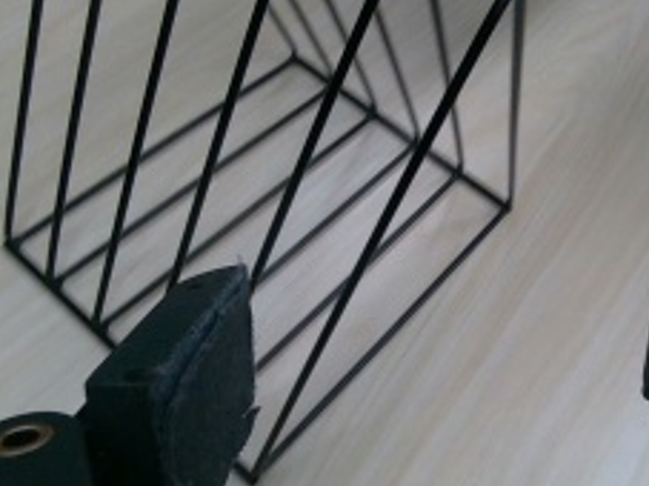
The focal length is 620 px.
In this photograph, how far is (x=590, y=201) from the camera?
1.112 feet

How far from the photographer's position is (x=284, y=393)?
273 millimetres

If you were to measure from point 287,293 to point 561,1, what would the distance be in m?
0.305

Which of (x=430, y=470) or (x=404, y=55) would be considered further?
(x=404, y=55)

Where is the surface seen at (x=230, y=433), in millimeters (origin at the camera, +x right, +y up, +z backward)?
(-13, -26, -86)

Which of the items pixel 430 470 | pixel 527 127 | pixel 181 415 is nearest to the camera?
pixel 181 415

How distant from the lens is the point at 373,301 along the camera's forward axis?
0.299 m

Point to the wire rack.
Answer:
(264, 170)

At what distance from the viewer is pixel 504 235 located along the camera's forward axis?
0.323 m

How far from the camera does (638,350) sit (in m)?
0.289

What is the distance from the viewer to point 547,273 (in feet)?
1.022

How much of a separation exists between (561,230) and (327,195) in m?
0.129

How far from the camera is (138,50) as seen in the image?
1.268 feet

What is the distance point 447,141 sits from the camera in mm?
357

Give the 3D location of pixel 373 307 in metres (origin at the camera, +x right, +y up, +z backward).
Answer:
(0.024, -0.031, -0.297)

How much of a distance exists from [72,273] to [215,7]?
0.668 ft

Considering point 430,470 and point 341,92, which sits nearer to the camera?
point 430,470

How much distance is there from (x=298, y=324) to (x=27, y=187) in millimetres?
155
